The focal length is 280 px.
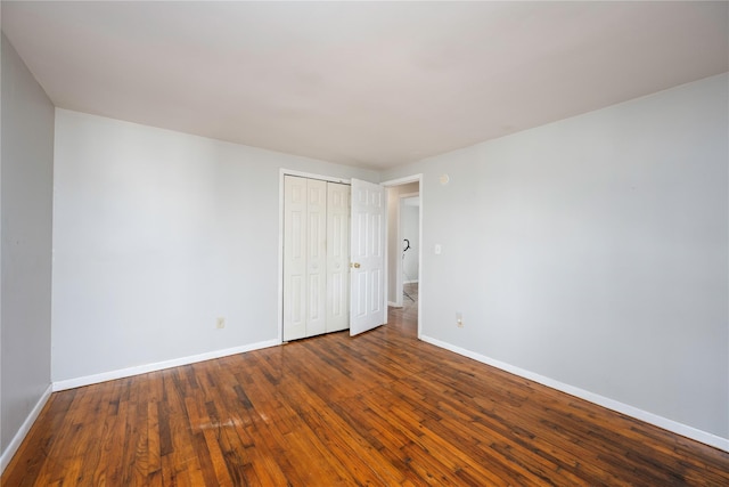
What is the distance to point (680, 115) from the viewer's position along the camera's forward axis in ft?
6.34

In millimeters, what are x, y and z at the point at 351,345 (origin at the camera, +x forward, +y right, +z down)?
(3496, -163, 1265)

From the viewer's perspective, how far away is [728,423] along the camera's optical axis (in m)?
1.77

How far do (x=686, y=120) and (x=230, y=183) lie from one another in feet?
12.8

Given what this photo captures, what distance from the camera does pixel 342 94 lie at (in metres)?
2.06

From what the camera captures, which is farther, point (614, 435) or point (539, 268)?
point (539, 268)

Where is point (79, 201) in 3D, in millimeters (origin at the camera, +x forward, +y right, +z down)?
(2424, -2468, -364)

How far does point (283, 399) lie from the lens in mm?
2271

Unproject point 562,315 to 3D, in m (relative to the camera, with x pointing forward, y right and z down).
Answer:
(2.47, 1.74, 0.63)

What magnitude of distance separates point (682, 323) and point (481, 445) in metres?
1.63

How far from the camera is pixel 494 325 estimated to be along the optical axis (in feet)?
9.67

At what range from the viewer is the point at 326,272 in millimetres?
3896

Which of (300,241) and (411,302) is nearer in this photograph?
(300,241)

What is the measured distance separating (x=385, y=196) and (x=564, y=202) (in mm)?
2442

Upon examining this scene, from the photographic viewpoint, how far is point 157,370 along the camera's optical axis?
2750 millimetres

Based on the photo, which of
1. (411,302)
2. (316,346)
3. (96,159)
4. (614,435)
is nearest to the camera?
(614,435)

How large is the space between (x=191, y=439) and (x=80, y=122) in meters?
2.76

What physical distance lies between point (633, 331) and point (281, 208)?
3.53 meters

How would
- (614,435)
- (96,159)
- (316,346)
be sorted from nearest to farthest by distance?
1. (614,435)
2. (96,159)
3. (316,346)

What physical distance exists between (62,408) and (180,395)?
2.57 feet

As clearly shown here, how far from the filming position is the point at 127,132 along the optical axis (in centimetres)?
262

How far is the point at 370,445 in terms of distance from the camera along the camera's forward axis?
1.77m
